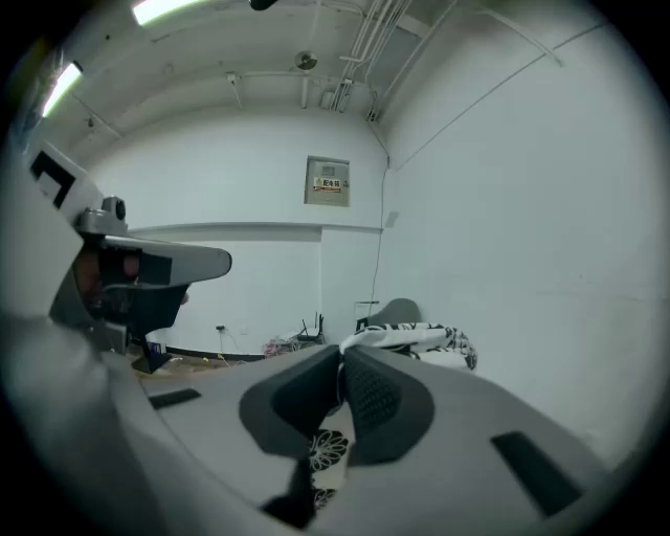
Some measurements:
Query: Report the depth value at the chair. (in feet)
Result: 4.3 feet
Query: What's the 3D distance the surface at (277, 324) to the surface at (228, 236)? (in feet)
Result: 3.5 feet
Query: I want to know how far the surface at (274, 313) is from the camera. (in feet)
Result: 5.2 feet
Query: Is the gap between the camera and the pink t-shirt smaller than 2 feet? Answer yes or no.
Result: There isn't a pink t-shirt in this view.
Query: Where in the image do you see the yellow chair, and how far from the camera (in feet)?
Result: I can't spot any yellow chair.
